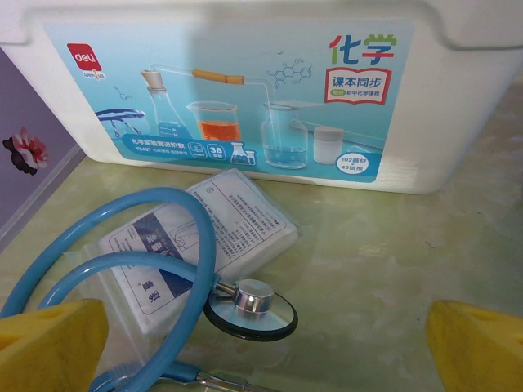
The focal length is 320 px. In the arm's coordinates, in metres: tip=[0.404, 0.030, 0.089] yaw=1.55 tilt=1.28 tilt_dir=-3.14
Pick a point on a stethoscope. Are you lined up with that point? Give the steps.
Stethoscope: pixel (246, 309)
Going straight down, the gripper lands at: (277, 371)
Error right in the image ≈ -0.012 m
Error up in the image ≈ 0.020 m
Image right, in the arm's axes = (cos(yaw), sin(yaw)) = (cos(1.55), sin(1.55)) = (0.021, 1.000)
Image up, in the arm's axes = (-sin(yaw), cos(yaw)) = (-1.000, 0.021)
Move = error right * image right + error up * image up = -0.012 * (0.021, 1.000) + 0.020 * (-1.000, 0.021) = (-0.020, -0.012) m
Target = tip + move = (0.404, 0.030) + (-0.020, -0.012) = (0.384, 0.018) m
Length of the move = sqrt((-0.020)^2 + (-0.012)^2) = 0.023 m
Lined up (within 0.02 m)? 0.023 >= 0.02, so no
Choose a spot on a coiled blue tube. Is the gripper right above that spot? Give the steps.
Coiled blue tube: pixel (145, 377)
Going straight down, the gripper lands at: (277, 371)
Error right in the image ≈ -0.053 m
Error up in the image ≈ -0.009 m
Image right, in the arm's axes = (cos(yaw), sin(yaw)) = (cos(1.55), sin(1.55)) = (0.021, 1.000)
Image up, in the arm's axes = (-sin(yaw), cos(yaw)) = (-1.000, 0.021)
Move = error right * image right + error up * image up = -0.053 * (0.021, 1.000) + (-0.009) * (-1.000, 0.021) = (0.008, -0.053) m
Target = tip + move = (0.404, 0.030) + (0.008, -0.053) = (0.412, -0.023) m
Length of the move = sqrt(0.008^2 + (-0.053)^2) = 0.054 m
Lined up (within 0.02 m)? 0.054 >= 0.02, so no
